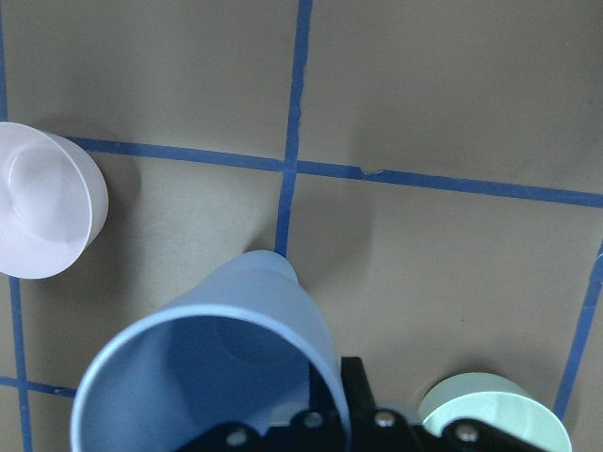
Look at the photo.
pixel 514,54 camera range = 0.302m
pixel 562,319 depth value = 0.344m
pixel 150,395 camera distance = 0.162m
pixel 521,196 range from camera = 0.325m
